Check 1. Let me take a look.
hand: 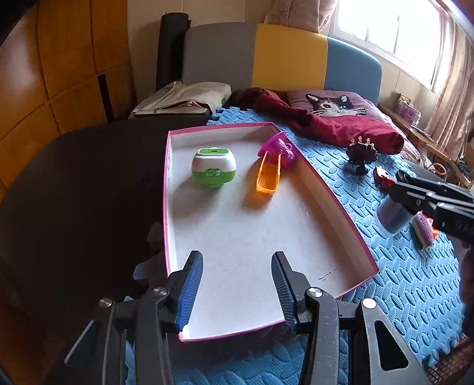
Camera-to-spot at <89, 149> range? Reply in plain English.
Looks like 36.5 centimetres.
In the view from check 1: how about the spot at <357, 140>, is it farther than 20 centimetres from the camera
Yes.
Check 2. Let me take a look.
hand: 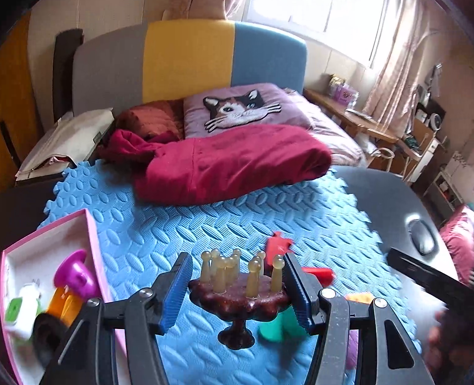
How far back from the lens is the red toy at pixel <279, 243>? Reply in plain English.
Estimated at 20.9 centimetres.
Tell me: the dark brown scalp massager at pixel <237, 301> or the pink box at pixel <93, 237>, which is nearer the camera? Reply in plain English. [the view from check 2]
The dark brown scalp massager sits closer.
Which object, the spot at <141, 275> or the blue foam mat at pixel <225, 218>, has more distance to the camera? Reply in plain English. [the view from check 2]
I think the blue foam mat at pixel <225, 218>.
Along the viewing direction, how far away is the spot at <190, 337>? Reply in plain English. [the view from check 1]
The depth is 11.6 centimetres.
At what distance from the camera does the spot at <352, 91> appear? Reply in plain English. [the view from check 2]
Around 100.2 centimetres.
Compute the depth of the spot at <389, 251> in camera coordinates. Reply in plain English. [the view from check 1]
It's roughly 18.6 centimetres from the lens.
